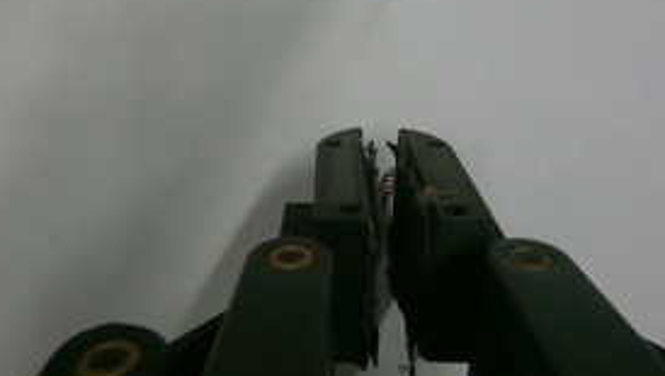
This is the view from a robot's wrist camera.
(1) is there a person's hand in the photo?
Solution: no, there isn't.
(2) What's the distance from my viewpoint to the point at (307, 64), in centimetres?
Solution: 12.0 centimeters
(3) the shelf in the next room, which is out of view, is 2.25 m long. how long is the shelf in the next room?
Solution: the shelf in the next room is 2.25 m long.
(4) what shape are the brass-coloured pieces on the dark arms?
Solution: round, like rings
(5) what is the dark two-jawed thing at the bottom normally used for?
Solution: it's used for gripping and picking things up.
